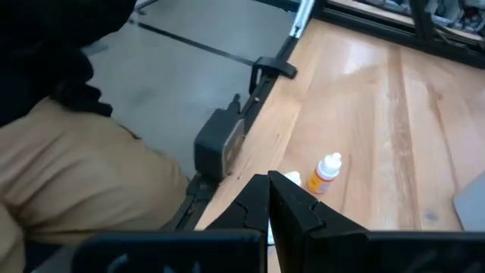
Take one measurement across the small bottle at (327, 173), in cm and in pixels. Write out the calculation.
Actual size: about 1.8 cm
Endpoints: (317, 166), (334, 178)
Size in pixels = sqrt((334 - 317)^2 + (178 - 166)^2) = 21 px
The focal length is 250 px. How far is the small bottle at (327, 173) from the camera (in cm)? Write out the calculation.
Distance = focal length * actual size / size in pixels = 250 * 1.8 / 21 = 21.4 cm
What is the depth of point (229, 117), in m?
0.204
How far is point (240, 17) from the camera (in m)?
2.321
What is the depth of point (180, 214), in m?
0.199
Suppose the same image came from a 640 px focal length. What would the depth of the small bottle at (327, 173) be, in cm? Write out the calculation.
Distance = focal length * actual size / size in pixels = 640 * 1.8 / 21 = 54.9 cm
